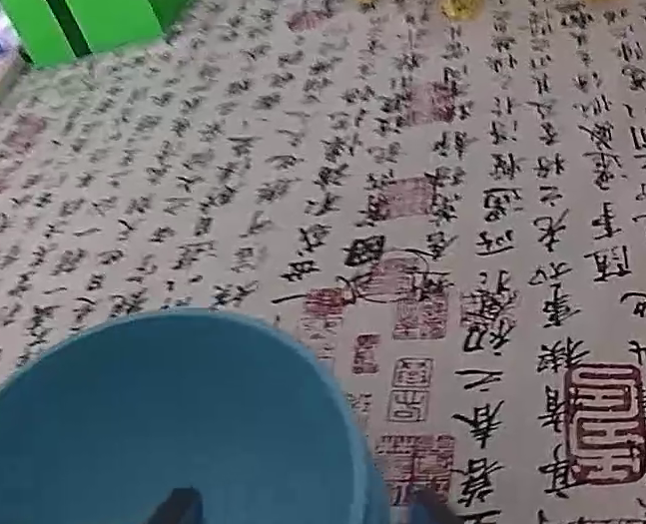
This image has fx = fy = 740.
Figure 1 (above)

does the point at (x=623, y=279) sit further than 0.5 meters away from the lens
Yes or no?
no
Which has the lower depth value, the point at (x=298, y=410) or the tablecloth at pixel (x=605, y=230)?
the point at (x=298, y=410)
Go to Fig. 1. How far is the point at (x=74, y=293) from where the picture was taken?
0.461 meters
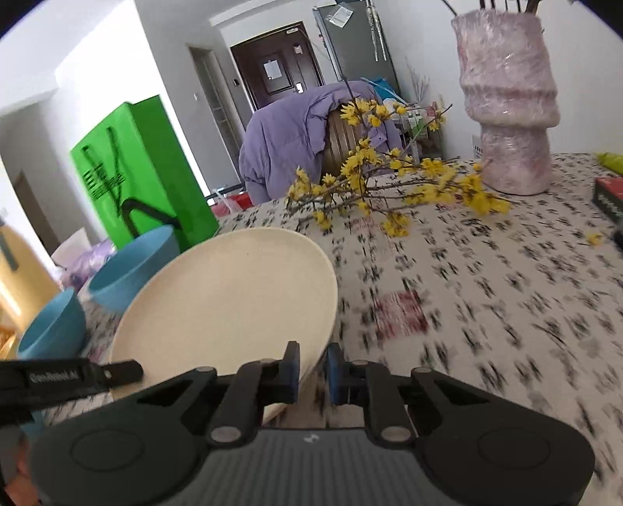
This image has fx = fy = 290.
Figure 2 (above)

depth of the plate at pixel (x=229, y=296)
0.228 meters
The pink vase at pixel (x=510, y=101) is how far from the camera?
0.223 meters
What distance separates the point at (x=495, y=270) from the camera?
0.215 meters
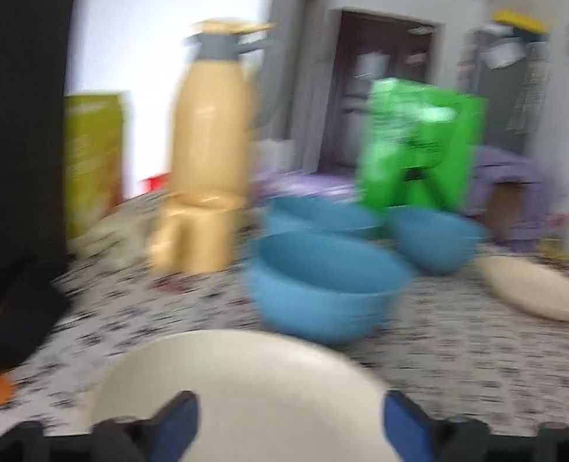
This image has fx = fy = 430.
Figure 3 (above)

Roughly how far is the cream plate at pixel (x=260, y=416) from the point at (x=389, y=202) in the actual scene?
0.513 meters
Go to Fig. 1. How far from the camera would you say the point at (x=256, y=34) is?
0.637 meters
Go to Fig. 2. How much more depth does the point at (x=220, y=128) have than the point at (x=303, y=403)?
2.776 meters
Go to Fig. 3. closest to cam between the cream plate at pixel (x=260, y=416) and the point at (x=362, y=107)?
the cream plate at pixel (x=260, y=416)
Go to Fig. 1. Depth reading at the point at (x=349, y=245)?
0.413 meters
